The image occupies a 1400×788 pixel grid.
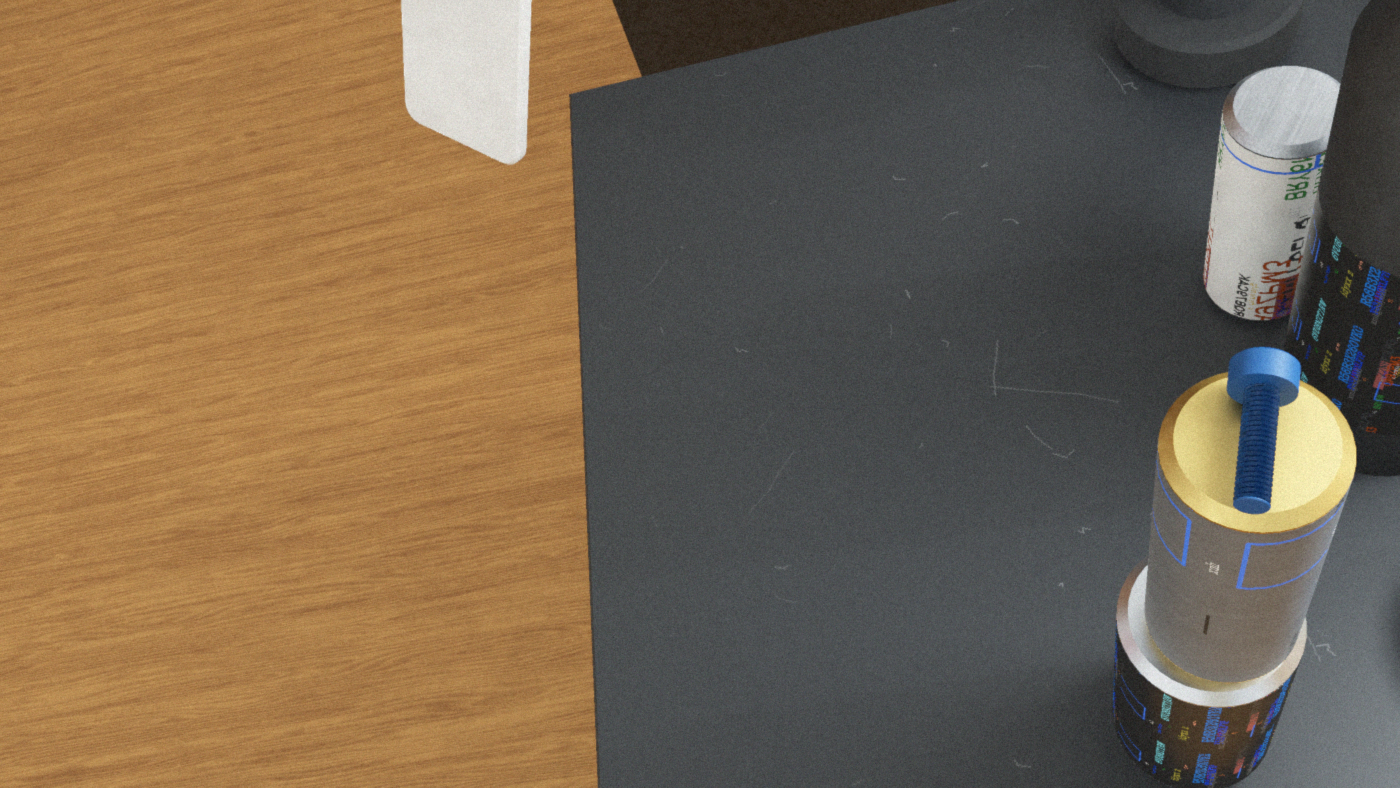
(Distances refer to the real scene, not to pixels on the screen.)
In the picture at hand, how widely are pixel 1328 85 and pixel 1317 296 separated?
9.8 centimetres

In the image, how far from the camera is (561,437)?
5.442ft

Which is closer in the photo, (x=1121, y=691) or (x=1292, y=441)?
(x=1292, y=441)

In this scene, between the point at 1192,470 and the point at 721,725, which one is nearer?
the point at 1192,470

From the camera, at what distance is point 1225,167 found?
2.032 ft

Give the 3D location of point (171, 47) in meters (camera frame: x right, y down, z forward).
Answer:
(-0.861, -0.564, 2.235)

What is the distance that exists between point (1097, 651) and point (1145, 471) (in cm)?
9.6

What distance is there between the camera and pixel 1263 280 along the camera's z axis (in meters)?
0.662

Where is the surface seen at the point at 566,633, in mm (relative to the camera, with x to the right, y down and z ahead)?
(-148, 266, 1523)

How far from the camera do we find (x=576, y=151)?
87.0 centimetres

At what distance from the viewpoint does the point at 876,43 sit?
0.856 meters

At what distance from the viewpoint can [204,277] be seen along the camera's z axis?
76.58 inches

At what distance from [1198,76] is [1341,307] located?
25.4 cm

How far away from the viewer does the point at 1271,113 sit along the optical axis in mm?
596

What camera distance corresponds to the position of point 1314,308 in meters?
0.578

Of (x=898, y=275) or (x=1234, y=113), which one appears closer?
(x=1234, y=113)

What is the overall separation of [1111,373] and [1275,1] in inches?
9.32
